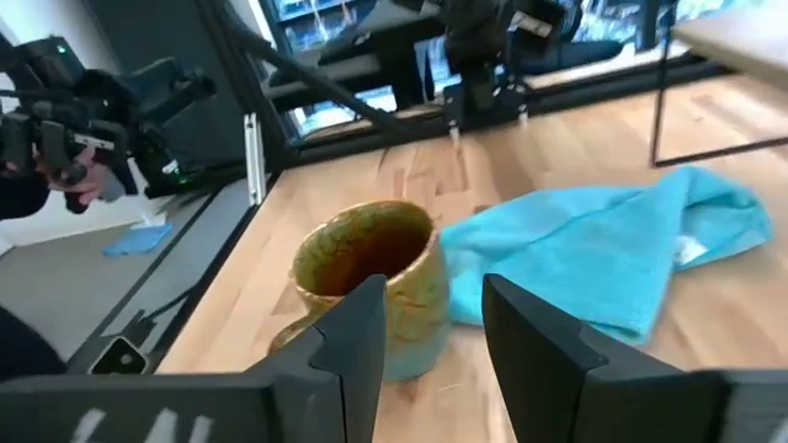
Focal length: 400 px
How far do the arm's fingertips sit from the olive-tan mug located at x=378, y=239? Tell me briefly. About 20.8 centimeters from the olive-tan mug located at x=378, y=239.
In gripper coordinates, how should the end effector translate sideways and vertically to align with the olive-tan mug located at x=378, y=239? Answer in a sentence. The in-plane displacement from the gripper axis to the olive-tan mug located at x=378, y=239 amounts to 2.9 centimeters to the left and 6.8 centimeters down.
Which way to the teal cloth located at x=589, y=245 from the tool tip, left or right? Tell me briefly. Right, that's it.
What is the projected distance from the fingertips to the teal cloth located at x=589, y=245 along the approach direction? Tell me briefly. The teal cloth located at x=589, y=245: 21.6 centimeters.
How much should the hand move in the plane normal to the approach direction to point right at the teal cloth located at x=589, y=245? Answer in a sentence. Aligning the claw with the teal cloth located at x=589, y=245 in the gripper's own frame takes 14.9 centimeters to the right and 8.3 centimeters down.
